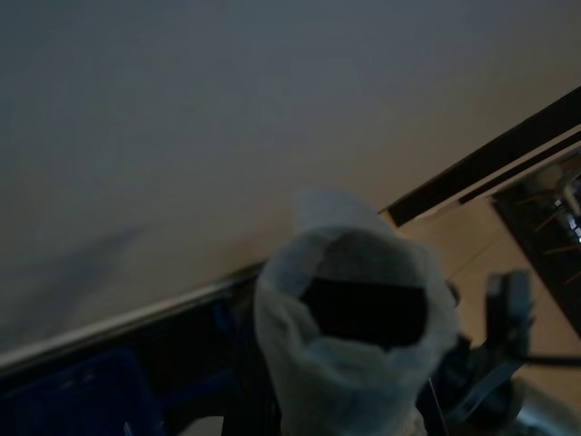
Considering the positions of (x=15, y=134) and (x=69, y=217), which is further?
(x=69, y=217)

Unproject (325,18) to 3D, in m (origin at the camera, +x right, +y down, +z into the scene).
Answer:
(0.024, -0.152, 0.282)

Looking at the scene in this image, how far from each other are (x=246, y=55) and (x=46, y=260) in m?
0.279

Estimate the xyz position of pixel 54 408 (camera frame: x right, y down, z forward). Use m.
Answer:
(-0.414, 0.331, 0.632)

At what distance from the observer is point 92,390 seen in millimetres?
680

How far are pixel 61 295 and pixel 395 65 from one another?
465mm

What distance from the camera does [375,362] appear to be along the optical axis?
0.238 ft

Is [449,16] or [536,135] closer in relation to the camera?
[449,16]

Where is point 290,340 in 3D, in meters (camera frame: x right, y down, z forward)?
(-0.001, 0.026, 0.076)

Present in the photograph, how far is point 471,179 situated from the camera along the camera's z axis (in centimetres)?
95.7

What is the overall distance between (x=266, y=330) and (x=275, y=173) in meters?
0.389

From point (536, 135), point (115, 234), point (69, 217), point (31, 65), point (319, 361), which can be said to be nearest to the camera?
point (319, 361)

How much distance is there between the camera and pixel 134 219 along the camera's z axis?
0.382m

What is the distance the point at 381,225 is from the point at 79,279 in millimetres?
449

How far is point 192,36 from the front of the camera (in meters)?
0.238

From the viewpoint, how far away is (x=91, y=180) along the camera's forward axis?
0.988 ft

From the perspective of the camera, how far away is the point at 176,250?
49.9cm

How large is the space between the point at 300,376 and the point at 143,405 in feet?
2.594

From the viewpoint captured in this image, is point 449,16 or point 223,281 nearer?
point 449,16

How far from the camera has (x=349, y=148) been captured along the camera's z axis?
50.9 centimetres

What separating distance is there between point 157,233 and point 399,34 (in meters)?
0.334

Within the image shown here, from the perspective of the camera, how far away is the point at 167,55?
0.241 meters

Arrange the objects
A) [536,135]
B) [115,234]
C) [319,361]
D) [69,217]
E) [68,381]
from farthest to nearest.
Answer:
1. [536,135]
2. [68,381]
3. [115,234]
4. [69,217]
5. [319,361]
